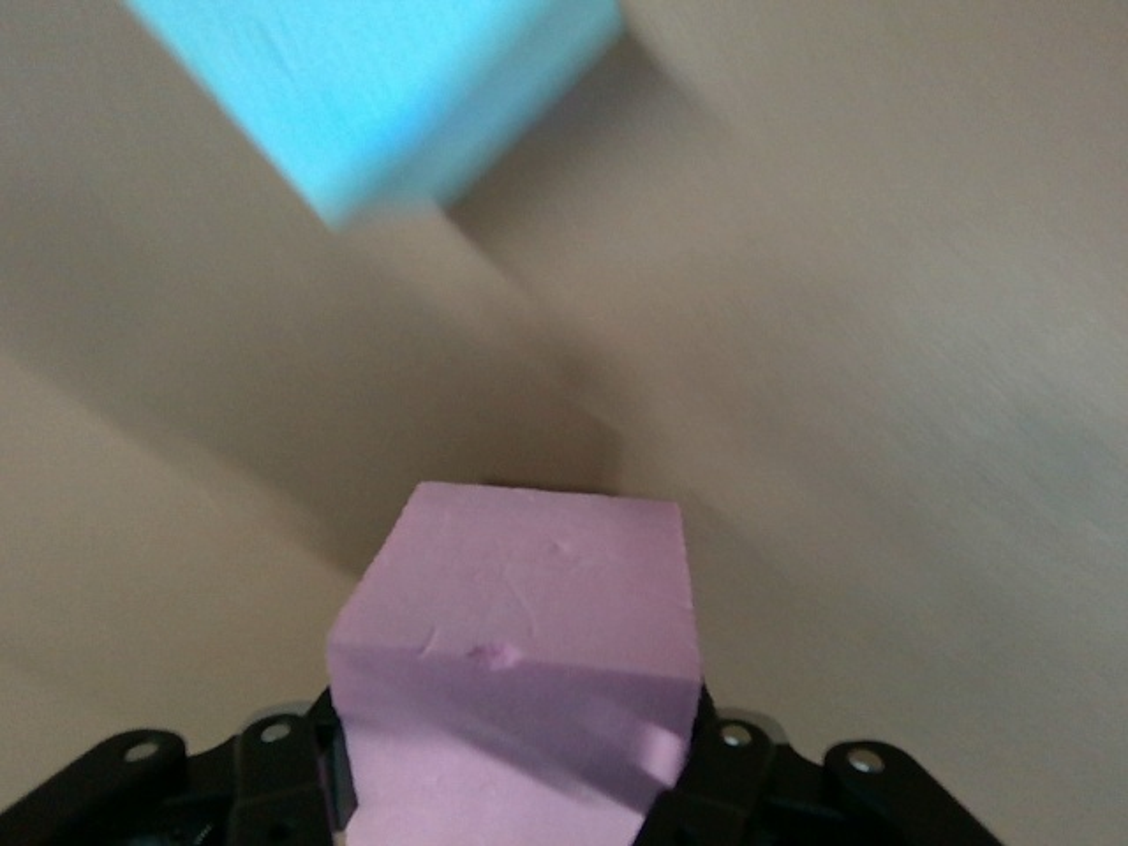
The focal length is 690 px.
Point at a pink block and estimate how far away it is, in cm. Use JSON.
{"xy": [515, 661], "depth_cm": 11.0}
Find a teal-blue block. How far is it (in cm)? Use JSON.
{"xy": [378, 101], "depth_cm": 10.3}
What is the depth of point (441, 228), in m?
0.169
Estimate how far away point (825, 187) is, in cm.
15.5
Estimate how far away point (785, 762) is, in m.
0.108
